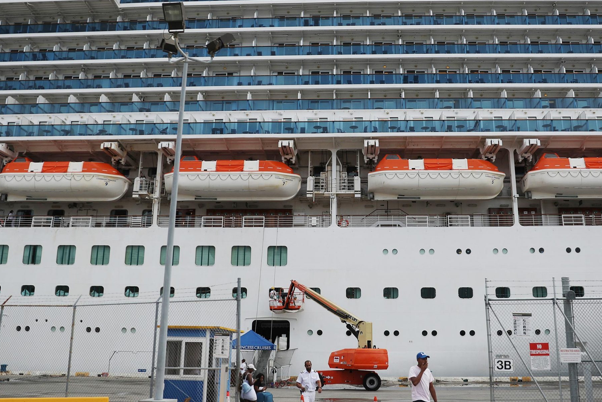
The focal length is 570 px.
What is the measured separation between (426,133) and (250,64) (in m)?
8.81

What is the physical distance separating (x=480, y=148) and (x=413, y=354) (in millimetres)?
8911

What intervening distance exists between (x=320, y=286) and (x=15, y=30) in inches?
769

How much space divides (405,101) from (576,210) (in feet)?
28.2

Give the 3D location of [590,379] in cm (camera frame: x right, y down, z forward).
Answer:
(537, 330, 1024)

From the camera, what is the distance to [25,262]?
2310 cm

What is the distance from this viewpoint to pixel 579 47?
2501 centimetres

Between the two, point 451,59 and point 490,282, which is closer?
point 490,282

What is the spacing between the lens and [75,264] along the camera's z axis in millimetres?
22680

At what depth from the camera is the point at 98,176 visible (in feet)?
76.6

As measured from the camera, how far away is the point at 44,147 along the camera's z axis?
992 inches

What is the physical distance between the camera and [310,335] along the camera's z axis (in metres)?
20.5

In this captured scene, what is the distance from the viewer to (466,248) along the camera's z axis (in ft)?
68.0

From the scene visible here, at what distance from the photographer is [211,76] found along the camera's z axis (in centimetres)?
2648

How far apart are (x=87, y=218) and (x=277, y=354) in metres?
9.77

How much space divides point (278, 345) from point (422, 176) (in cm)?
827

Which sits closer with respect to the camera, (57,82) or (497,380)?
(497,380)

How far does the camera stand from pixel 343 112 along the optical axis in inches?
923

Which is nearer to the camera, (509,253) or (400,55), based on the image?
(509,253)

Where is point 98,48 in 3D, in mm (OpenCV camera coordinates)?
(-9717, -7328, 27790)

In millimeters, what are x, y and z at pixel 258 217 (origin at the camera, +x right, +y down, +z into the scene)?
(-1695, 647, 23230)
